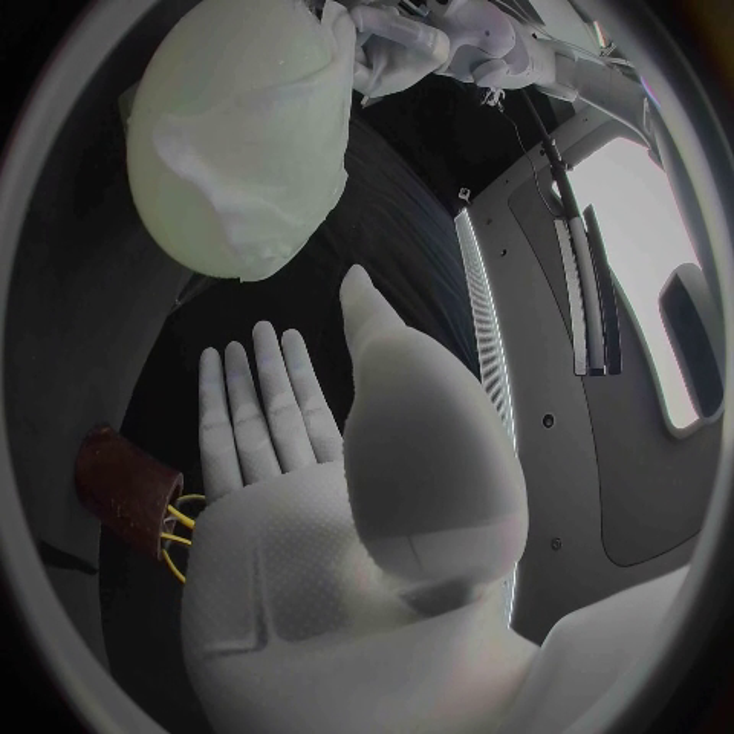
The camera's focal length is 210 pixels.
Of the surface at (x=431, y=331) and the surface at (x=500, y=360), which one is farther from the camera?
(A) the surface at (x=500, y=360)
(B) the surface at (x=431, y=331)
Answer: (A) the surface at (x=500, y=360)
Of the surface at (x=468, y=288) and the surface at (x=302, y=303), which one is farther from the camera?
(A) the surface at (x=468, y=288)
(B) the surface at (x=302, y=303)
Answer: (A) the surface at (x=468, y=288)
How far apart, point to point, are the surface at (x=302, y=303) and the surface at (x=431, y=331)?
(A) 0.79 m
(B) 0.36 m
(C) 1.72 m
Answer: (A) 0.79 m
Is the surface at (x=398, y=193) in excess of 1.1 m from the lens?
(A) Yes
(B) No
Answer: (A) Yes
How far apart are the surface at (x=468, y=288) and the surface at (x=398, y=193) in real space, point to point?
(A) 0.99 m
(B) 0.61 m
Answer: (A) 0.99 m
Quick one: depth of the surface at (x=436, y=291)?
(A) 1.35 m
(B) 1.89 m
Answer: (A) 1.35 m
